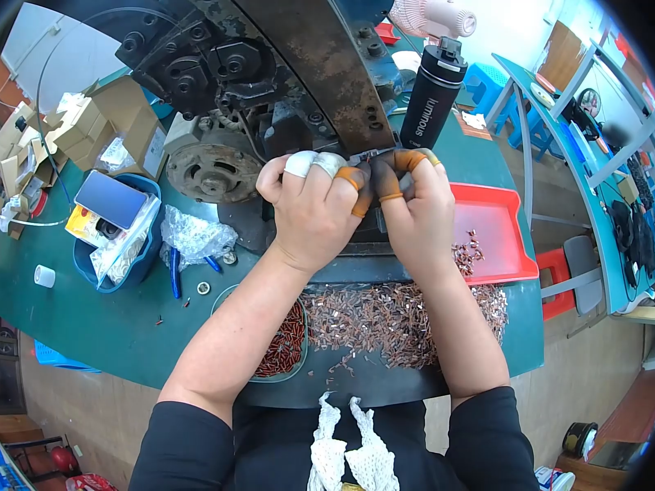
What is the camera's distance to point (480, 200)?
404mm

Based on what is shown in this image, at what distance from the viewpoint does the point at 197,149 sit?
22.9 centimetres

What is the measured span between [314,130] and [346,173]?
41 millimetres

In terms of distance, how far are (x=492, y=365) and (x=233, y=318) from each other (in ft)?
0.982

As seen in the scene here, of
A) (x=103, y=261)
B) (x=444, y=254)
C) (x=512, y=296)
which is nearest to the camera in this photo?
(x=444, y=254)

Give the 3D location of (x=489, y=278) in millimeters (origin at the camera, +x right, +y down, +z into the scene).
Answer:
(275, 50, 358)

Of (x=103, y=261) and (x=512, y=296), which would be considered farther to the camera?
(x=512, y=296)

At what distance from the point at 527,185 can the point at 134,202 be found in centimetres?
136.1

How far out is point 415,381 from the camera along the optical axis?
31.4 centimetres

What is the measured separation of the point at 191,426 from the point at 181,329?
191 millimetres

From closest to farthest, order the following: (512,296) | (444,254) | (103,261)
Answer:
(444,254), (103,261), (512,296)

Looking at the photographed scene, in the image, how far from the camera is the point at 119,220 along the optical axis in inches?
12.75

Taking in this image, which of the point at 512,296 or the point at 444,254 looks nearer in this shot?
the point at 444,254

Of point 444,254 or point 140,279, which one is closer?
point 444,254

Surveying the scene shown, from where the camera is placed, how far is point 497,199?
40.4cm

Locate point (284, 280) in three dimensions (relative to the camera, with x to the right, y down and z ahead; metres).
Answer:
(-0.042, 0.034, 0.243)

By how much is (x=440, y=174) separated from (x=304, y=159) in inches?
4.72

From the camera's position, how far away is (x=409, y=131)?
0.411 metres

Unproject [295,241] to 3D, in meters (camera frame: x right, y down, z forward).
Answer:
(-0.029, -0.004, 0.227)

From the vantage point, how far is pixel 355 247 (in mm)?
340

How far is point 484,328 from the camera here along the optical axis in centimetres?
23.0

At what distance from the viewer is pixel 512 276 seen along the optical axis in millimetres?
362

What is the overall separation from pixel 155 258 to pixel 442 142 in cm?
59.6
